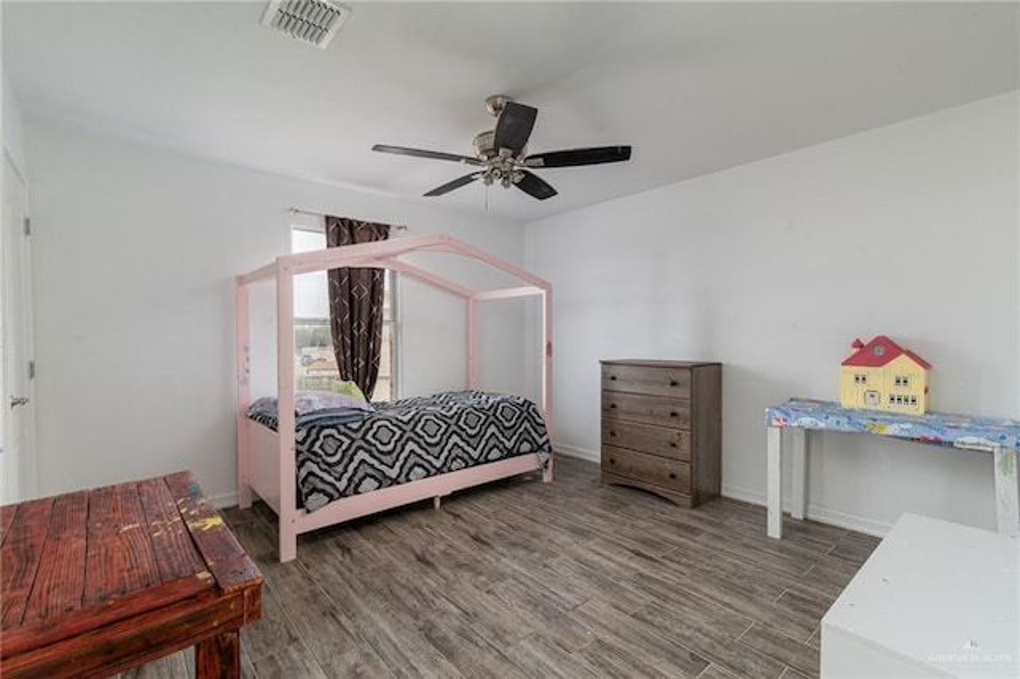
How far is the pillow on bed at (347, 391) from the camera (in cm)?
368.2
